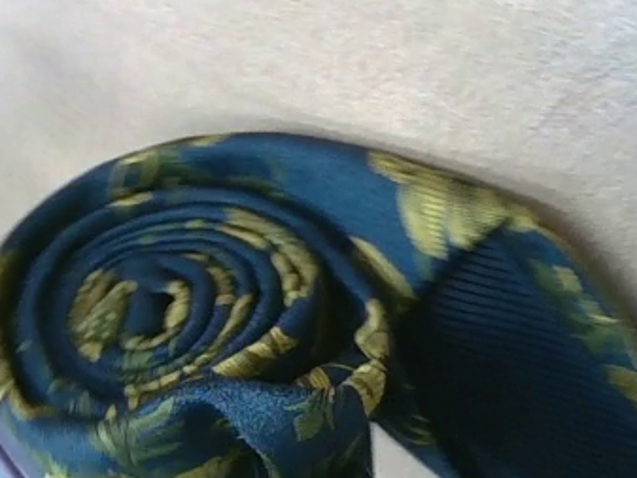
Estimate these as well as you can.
Input: What is the distance between the camera and the surface at (25, 206)?
A) 30 cm
B) 60 cm
C) 120 cm
Output: A)
Input: quick q: the surface at (206, 42) farther from cam than the surface at (375, 346)?
A) No
B) Yes
Output: B)
Input: what's the gap in depth from the surface at (575, 201) to the surface at (188, 191)
A) 4 cm
B) 6 cm
Output: A)
Input: In this picture, how far from the camera is the surface at (411, 310)?
A) 20 cm
B) 14 cm
Output: B)
Input: The surface at (78, 303) is how far from the camera?
A) 8 cm
B) 15 cm
Output: B)
Input: Not the pixel distance, the real one: how far is the surface at (78, 303) from the surface at (25, 206)?
A) 33 cm
B) 17 cm
Output: B)
Input: Roughly how far is the surface at (411, 310) from the surface at (188, 191) in the actual scene?
A) 7 cm
B) 5 cm
Output: B)
